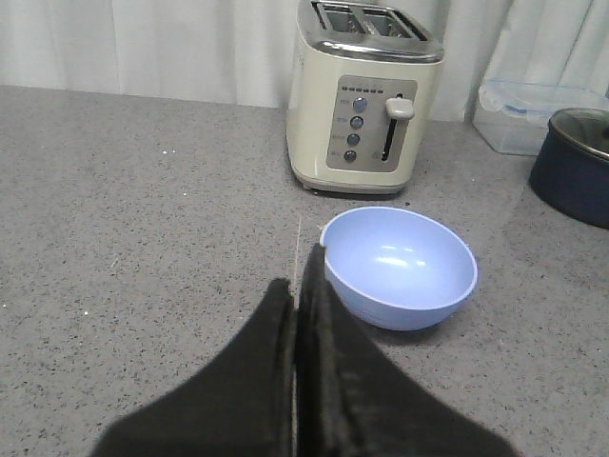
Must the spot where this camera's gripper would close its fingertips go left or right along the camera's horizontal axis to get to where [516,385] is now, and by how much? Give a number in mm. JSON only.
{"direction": "right", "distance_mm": 166}

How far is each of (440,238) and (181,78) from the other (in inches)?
19.30

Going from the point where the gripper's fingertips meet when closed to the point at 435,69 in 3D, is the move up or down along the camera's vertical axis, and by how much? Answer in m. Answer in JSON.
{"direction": "up", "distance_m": 0.175}

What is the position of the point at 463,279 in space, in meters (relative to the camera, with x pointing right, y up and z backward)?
(0.135, -0.060, -0.400)

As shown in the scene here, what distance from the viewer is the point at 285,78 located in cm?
74.9

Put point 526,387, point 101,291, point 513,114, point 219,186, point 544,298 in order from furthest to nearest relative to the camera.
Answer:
point 513,114 > point 219,186 > point 544,298 > point 101,291 > point 526,387

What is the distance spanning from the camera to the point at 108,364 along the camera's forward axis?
34.8cm

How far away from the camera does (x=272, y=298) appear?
0.100 metres

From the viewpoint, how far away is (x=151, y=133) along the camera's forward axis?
648 mm

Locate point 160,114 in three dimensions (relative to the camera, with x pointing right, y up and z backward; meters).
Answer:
(-0.215, 0.140, -0.701)

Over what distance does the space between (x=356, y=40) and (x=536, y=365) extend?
33.8 centimetres

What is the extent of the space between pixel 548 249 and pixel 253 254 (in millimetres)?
325

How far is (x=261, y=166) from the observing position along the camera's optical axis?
0.609m

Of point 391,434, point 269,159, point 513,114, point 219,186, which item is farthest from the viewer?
point 513,114

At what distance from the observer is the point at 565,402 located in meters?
0.362

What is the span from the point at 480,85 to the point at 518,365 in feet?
1.673

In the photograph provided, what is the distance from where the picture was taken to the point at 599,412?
1.173 ft

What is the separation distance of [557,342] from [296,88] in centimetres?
37.4

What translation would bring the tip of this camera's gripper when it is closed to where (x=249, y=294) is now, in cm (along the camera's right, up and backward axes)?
(-4.9, -4.3, -30.3)

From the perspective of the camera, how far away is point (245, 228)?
498 millimetres

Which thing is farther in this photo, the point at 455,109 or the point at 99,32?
the point at 455,109

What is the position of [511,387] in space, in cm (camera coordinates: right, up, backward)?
(16.1, -13.8, -36.9)

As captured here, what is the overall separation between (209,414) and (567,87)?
0.866 meters

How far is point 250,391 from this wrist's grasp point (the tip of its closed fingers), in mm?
53

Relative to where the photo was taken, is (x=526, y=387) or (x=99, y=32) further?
(x=99, y=32)

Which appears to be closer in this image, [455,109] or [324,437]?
[324,437]

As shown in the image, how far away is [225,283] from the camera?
0.428m
